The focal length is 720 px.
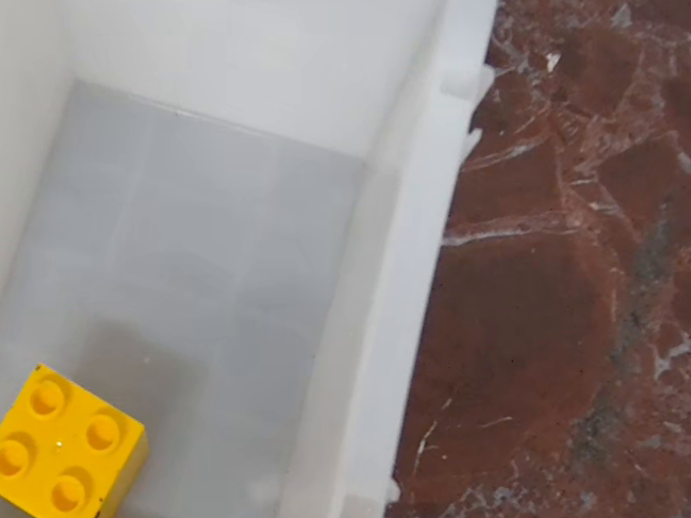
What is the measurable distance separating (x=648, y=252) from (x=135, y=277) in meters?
0.163

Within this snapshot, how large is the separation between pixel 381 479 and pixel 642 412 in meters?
0.131

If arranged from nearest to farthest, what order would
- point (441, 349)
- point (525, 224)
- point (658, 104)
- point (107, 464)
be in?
1. point (107, 464)
2. point (441, 349)
3. point (525, 224)
4. point (658, 104)

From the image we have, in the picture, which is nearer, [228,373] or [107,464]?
[107,464]

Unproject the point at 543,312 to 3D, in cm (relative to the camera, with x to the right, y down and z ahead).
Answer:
(5.8, 1.8, 24.9)

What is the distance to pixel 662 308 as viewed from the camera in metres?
0.257

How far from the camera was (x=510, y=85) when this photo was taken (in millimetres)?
276

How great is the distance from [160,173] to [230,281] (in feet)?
0.134

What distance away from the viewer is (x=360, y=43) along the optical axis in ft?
0.672

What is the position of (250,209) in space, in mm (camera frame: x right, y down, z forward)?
(-32, -14, 237)

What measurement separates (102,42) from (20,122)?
0.127 feet

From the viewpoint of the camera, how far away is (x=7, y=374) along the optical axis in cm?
20.1

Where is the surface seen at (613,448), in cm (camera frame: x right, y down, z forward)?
(7.8, 5.5, 23.7)

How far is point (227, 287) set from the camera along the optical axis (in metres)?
0.226

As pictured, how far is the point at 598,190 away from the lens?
0.879 feet

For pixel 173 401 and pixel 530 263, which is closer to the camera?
pixel 173 401

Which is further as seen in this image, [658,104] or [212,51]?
[658,104]

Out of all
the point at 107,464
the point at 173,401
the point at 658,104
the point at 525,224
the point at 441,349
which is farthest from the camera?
the point at 658,104

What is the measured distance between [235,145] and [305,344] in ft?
0.217

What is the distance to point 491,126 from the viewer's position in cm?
26.9

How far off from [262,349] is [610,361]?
0.107 m

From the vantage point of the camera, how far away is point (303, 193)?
0.243 metres

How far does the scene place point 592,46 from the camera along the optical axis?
0.288 meters
